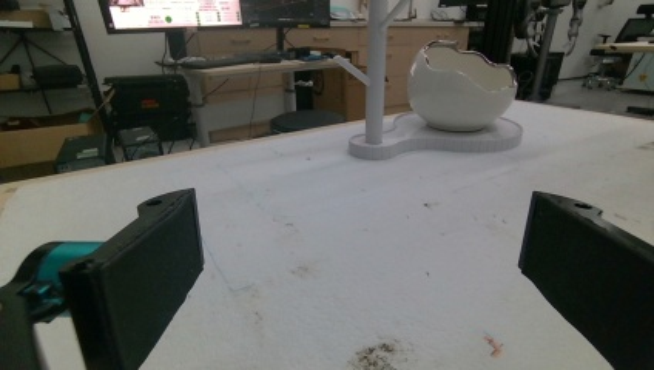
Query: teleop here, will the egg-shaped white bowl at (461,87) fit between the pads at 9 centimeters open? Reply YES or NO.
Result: NO
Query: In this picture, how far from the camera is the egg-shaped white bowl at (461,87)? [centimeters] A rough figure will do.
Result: approximately 38 centimeters
